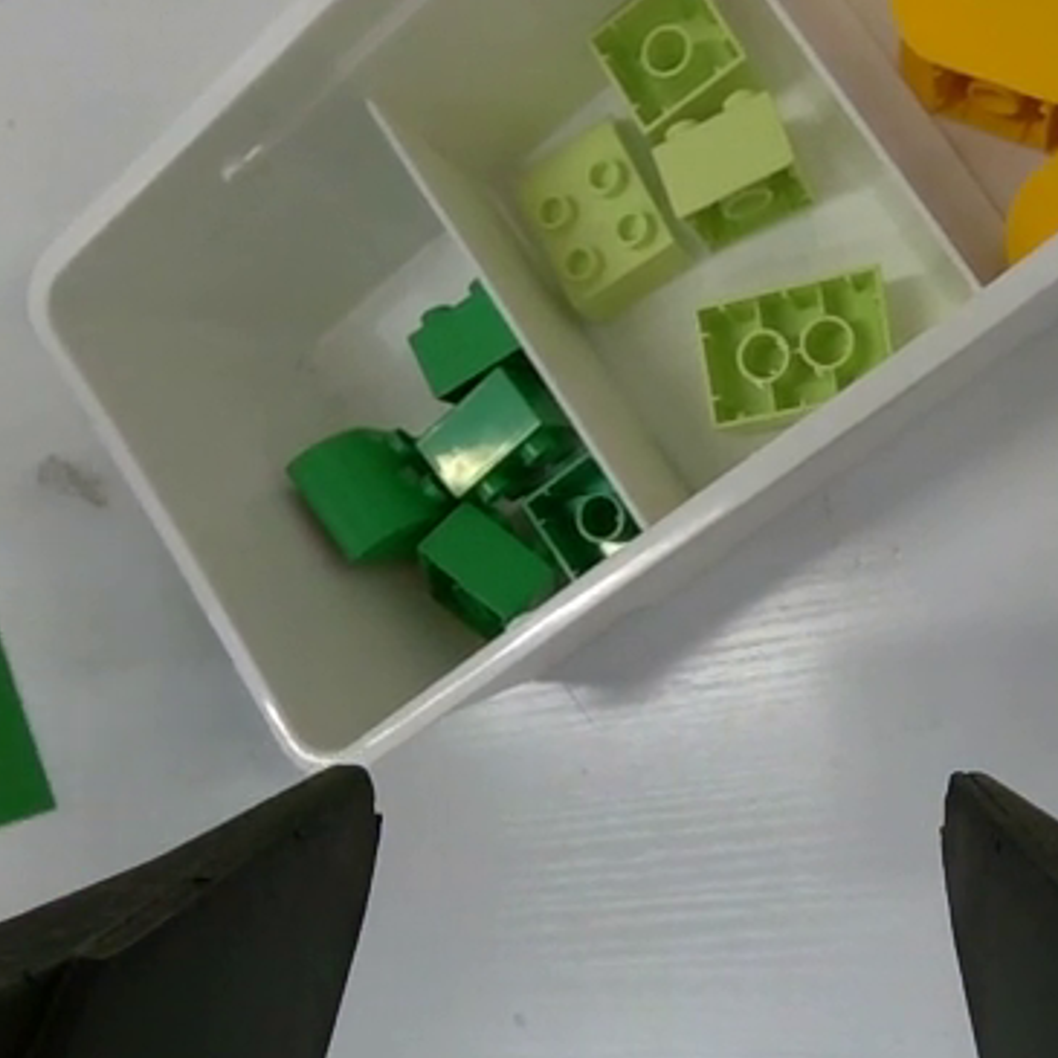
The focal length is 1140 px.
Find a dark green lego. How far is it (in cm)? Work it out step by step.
Position in the image: (366, 485)
Opposite edges: (334, 438), (413, 553)
Apparent size = sqrt((413 - 334)^2 + (553 - 438)^2) = 140 px
Real size ≈ 3.6 cm
Distance = focal length * real size / apparent size = 1140 * 3.6 / 140 = 29.3 cm
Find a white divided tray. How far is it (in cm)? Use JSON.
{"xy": [230, 308], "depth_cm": 30.5}
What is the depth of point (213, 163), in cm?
25.7
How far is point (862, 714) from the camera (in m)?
0.310
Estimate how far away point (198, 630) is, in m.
0.364
